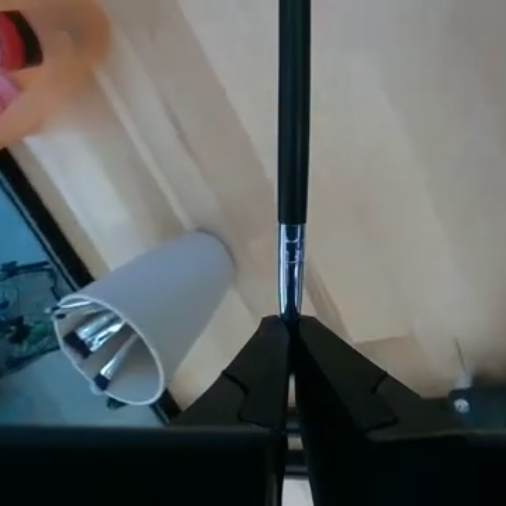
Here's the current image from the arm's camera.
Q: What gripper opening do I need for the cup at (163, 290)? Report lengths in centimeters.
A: 7.6 centimeters
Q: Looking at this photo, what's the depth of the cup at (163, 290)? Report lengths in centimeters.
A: 29.3 centimeters
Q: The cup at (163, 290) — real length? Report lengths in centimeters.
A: 12.2 centimeters
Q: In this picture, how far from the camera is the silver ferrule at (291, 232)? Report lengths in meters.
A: 0.103 meters
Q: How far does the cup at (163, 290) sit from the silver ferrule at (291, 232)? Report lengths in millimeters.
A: 202 millimeters
